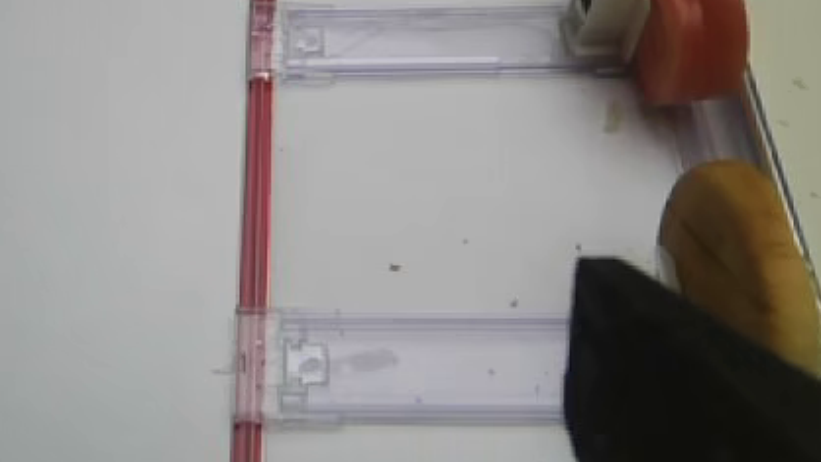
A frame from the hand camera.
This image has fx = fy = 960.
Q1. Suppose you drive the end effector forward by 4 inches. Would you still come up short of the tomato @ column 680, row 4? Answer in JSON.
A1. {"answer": true}

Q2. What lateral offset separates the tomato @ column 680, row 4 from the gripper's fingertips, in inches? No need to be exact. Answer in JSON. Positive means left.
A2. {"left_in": -5}

